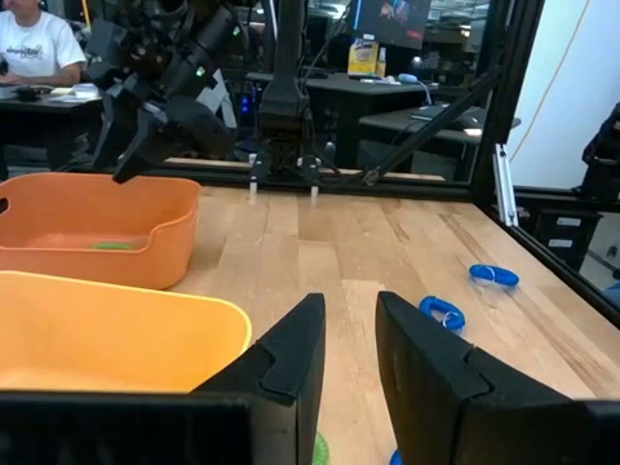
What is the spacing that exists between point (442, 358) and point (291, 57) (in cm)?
65.8

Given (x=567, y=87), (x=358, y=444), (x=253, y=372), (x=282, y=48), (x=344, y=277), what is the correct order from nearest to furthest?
(x=253, y=372), (x=358, y=444), (x=344, y=277), (x=282, y=48), (x=567, y=87)

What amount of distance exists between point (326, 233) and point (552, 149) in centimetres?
293.1

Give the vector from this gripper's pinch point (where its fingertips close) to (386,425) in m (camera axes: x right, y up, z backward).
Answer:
(0.043, -0.113, -0.176)

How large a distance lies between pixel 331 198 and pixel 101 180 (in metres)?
0.39

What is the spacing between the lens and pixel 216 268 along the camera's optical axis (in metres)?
0.48

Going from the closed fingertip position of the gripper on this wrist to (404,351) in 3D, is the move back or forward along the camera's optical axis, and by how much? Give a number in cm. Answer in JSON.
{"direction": "back", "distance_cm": 2.9}

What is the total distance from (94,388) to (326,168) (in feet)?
1.94

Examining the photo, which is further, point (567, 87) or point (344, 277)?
point (567, 87)

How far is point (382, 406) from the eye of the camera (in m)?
0.30

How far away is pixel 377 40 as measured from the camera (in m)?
1.82

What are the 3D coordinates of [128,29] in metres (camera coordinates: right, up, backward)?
(-0.159, 0.178, -0.365)

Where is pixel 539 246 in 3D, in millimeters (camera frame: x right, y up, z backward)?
(329, -20, -598)

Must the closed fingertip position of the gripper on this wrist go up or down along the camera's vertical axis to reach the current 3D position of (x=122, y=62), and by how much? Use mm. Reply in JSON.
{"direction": "up", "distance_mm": 175}

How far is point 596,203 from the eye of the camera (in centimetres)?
79.3

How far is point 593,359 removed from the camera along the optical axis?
0.37 m

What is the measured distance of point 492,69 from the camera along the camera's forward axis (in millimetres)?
696

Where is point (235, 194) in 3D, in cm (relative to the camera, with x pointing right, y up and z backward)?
(-13.0, 6.6, -73.1)

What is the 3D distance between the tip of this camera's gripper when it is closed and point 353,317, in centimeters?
30.5

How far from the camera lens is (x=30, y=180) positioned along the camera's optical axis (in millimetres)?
467

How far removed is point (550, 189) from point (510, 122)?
0.20 meters

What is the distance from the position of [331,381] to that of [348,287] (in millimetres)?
151

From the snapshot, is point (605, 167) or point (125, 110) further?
point (605, 167)

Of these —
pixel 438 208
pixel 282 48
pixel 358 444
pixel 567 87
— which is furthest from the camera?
pixel 567 87

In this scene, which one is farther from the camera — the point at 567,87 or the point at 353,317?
the point at 567,87

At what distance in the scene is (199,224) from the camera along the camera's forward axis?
0.59m

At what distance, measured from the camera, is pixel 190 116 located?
0.38m
